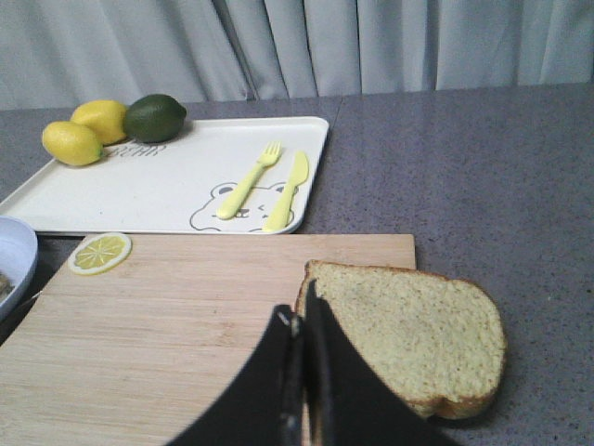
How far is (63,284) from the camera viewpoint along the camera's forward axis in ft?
1.368

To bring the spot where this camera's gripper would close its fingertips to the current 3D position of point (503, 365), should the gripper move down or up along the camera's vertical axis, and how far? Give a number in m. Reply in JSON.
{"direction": "down", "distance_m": 0.062}

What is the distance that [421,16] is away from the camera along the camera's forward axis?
2.106 ft

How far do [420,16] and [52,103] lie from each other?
66.5 cm

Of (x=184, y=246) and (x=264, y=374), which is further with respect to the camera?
(x=184, y=246)

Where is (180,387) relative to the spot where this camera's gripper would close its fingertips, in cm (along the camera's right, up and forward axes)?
(-8.1, -8.9, 20.0)

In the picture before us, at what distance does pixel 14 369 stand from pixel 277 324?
13.32 inches

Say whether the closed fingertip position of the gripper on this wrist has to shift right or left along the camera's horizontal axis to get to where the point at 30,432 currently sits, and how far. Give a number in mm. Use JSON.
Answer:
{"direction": "left", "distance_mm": 178}

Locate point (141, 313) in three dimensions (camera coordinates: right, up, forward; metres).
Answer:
(-0.126, -0.083, 0.378)

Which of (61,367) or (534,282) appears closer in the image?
(61,367)

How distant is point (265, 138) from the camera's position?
2.080ft

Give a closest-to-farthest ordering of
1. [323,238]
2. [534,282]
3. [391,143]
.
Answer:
1. [534,282]
2. [323,238]
3. [391,143]

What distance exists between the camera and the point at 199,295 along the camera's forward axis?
15.20 inches

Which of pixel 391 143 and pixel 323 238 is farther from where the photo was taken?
pixel 391 143

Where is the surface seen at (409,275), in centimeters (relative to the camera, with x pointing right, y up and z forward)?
(8.8, -4.8, 35.0)

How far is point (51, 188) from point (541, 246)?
568mm

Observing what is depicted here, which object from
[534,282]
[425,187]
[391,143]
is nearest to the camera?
[534,282]

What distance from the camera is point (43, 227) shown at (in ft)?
1.714

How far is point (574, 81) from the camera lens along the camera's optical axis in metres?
0.656

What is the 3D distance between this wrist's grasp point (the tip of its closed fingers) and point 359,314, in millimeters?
218

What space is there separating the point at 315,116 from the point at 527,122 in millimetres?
284

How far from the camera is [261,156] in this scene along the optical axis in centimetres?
57.9

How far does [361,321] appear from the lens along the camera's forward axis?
0.321 meters

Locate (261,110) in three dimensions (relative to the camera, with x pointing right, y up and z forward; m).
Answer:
(-0.052, 0.163, 0.730)

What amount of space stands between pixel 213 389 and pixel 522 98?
56.7 cm

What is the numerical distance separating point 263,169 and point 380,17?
29.0 cm

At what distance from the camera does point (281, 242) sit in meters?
0.427
